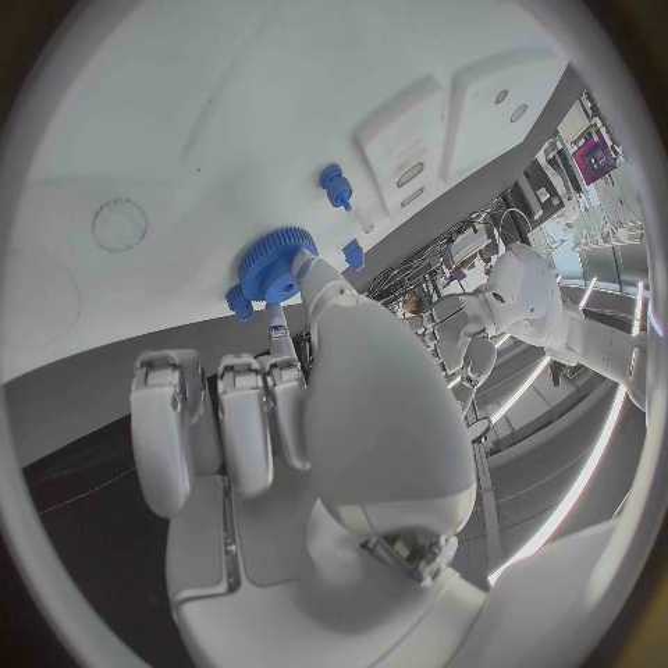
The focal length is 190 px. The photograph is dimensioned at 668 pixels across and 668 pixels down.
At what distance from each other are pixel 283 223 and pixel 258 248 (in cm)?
2.0

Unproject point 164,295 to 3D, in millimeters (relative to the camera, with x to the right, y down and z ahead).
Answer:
(-99, -19, 87)

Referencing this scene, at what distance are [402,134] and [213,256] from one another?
118mm

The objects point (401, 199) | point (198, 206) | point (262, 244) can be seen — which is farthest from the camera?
point (401, 199)

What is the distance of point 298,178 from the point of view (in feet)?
0.27

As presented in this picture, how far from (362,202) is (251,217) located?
8.9cm

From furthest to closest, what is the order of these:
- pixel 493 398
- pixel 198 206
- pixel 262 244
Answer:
pixel 493 398 → pixel 262 244 → pixel 198 206

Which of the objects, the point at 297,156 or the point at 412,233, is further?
the point at 412,233

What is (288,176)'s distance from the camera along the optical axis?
7.7cm

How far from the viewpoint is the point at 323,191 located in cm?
10.1

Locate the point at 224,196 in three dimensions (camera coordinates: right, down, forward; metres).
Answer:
(-0.045, -0.048, 0.066)

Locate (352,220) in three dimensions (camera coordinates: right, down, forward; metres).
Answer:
(0.021, -0.080, 0.152)

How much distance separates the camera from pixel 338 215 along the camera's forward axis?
0.434 ft

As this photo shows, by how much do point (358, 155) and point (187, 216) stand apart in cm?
8.9

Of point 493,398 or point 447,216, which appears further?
point 493,398

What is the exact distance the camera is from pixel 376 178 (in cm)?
10.2

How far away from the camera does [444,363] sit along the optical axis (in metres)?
0.25

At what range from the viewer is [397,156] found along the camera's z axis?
3.47 inches

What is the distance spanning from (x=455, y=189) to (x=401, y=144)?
0.21 meters

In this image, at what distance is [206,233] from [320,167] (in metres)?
0.06

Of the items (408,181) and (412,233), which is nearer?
(408,181)

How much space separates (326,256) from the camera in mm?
189

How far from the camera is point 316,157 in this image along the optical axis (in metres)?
0.07
